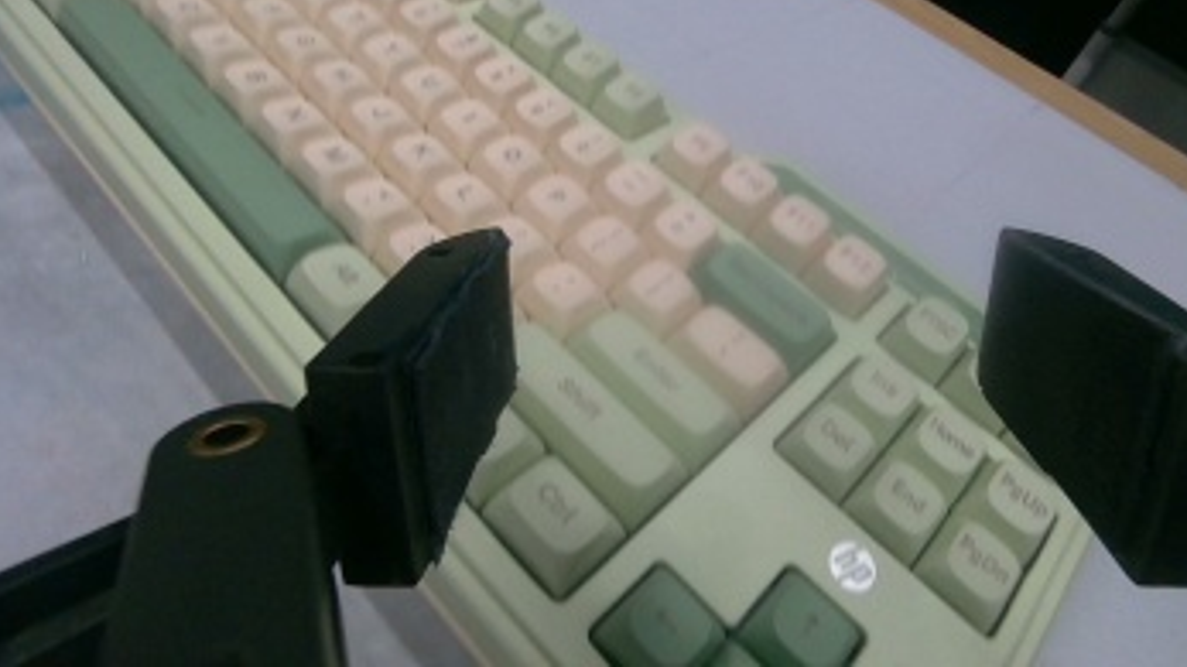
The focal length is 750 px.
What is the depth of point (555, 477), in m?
0.14
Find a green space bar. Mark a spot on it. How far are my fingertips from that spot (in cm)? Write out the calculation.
Where the fingertips would meet: at (748, 299), depth ≈ 11.2 cm
Green space bar: at (282, 227), depth ≈ 16.9 cm
Forward = object depth − fingertip depth = 16.9 − 11.2 = 5.7 cm
Right of the fingertips ≈ -10.2 cm
Down from the fingertips ≈ -1.3 cm
Distance = √(forward² + right² + down²) = √(5.7² + (-10.2)² + (-1.3)²) = 11.8 cm
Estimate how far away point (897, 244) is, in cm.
22.3
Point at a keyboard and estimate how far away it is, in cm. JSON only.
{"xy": [757, 497], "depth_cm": 15.8}
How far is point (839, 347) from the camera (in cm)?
19.1
